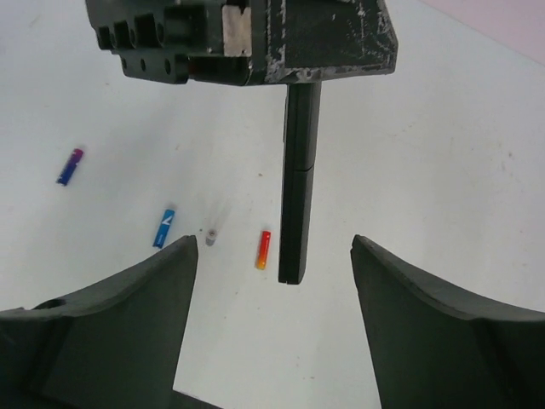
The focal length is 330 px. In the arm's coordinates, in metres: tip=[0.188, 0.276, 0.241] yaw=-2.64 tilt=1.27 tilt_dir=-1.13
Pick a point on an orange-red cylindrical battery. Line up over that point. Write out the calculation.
Orange-red cylindrical battery: at (266, 236)
Spot straight below the gripper: (273, 244)
Gap right in the picture ≈ 0.030 m (as if seen from straight overhead; perspective puts the point's pixel left of the landing spot)
Gap up in the picture ≈ 0.068 m
Picture right, in the arm's axes = (cos(yaw), sin(yaw)) = (cos(-2.64), sin(-2.64)) = (-0.877, -0.481)
Picture up, in the arm's axes = (-sin(yaw), cos(yaw)) = (0.481, -0.877)
Move = gap right · picture right + gap up · picture up = 0.030 · (-0.877, -0.481) + 0.068 · (0.481, -0.877) = (0.006, -0.074) m
Target = tip + move = (0.188, 0.276) + (0.006, -0.074) = (0.194, 0.202) m
Length of the move = √(0.006² + (-0.074)²) = 0.074 m
Lined up already (within 0.02 m)? 0.074 ≥ 0.02, so no
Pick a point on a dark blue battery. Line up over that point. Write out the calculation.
Dark blue battery: at (169, 213)
Spot straight below the gripper: (273, 244)
Gap right in the picture ≈ -0.079 m
Gap up in the picture ≈ 0.088 m
Picture right, in the arm's axes = (cos(yaw), sin(yaw)) = (cos(-2.64), sin(-2.64)) = (-0.877, -0.481)
Picture up, in the arm's axes = (-sin(yaw), cos(yaw)) = (0.481, -0.877)
Move = gap right · picture right + gap up · picture up = -0.079 · (-0.877, -0.481) + 0.088 · (0.481, -0.877) = (0.112, -0.039) m
Target = tip + move = (0.188, 0.276) + (0.112, -0.039) = (0.300, 0.237) m
Length of the move = √(0.112² + (-0.039)²) = 0.119 m
Lined up already (within 0.02 m)? 0.119 ≥ 0.02, so no
